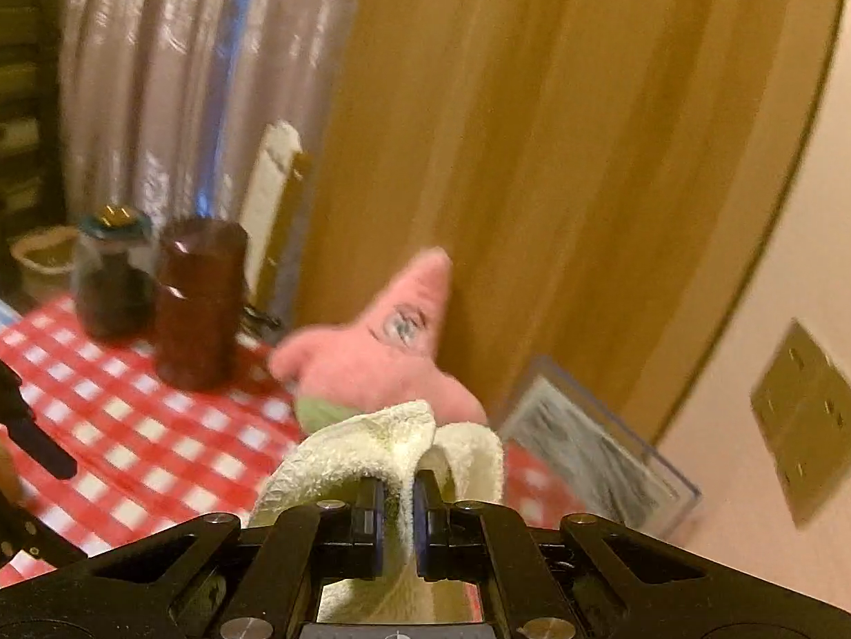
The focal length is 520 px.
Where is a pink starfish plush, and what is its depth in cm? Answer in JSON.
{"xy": [369, 364], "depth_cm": 52.0}
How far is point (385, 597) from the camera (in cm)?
13.2
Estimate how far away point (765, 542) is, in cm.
28.2
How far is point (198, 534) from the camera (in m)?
0.09
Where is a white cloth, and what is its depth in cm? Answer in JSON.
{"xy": [388, 442], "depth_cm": 14.2}
